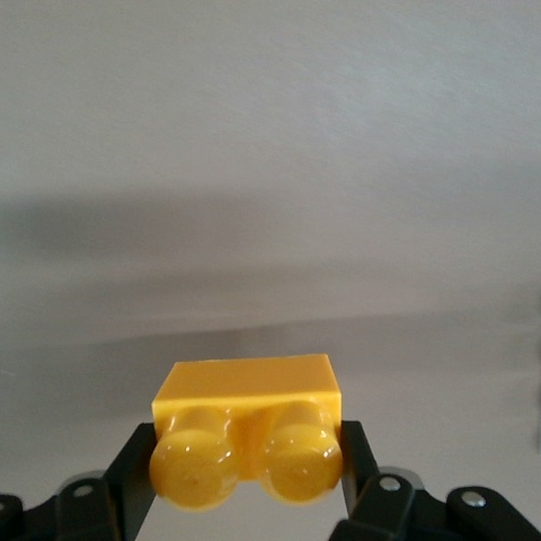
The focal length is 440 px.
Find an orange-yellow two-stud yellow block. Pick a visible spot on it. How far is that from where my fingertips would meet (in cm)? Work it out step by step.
Where the fingertips would meet: pixel (251, 440), depth ≈ 16.4 cm
Orange-yellow two-stud yellow block: pixel (238, 419), depth ≈ 14.0 cm
Ahead = object depth − fingertip depth = 14.0 − 16.4 = -2.4 cm
Right of the fingertips ≈ -0.3 cm
Down from the fingertips ≈ -1.6 cm
Distance = √(ahead² + right² + down²) = √((-2.4)² + (-0.3)² + (-1.6)²) = 2.9 cm
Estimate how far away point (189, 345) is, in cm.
23.6
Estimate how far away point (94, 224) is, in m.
0.214
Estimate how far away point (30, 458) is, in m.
0.244
